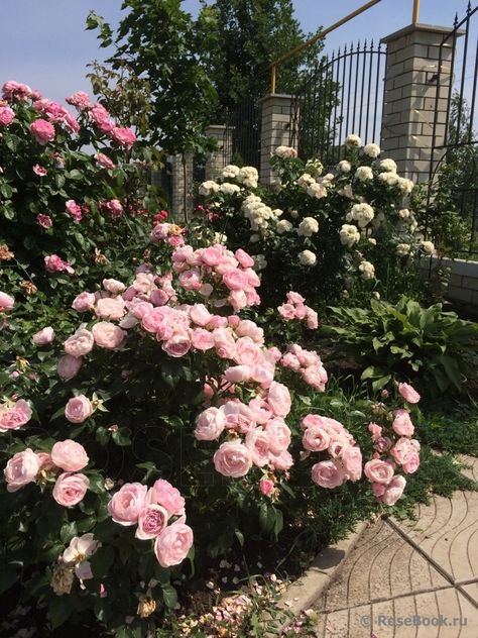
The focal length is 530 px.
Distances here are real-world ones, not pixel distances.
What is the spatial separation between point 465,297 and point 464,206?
105 centimetres

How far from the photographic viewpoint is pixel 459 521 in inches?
93.4

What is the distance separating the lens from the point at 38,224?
3400 mm

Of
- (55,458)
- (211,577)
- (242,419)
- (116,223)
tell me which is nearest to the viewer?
(55,458)

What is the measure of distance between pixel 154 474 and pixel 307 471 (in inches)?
23.8

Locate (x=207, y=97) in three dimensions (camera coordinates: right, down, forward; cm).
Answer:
(-38, -268, 643)

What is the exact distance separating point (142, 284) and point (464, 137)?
5.22m

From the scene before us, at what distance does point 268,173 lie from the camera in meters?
9.16

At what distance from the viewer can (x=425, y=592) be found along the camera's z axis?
1.93 metres

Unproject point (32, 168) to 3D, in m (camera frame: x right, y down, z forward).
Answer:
(-1.29, -0.95, 3.34)

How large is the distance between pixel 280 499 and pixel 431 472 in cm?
102

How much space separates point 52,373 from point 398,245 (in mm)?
3714

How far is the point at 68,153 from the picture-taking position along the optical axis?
3443mm

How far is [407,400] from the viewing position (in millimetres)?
2174

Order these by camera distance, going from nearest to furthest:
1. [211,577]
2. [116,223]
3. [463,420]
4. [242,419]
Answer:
[242,419] < [211,577] < [463,420] < [116,223]

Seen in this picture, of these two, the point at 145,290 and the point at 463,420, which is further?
the point at 463,420

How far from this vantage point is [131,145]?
12.6 feet

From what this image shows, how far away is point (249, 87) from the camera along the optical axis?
1958cm

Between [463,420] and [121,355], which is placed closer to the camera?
[121,355]

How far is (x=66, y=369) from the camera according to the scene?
171 centimetres

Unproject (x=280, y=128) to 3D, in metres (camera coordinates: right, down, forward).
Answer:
(0.70, -3.19, 8.93)

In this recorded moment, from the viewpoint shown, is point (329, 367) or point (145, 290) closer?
point (145, 290)

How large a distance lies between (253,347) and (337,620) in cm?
98
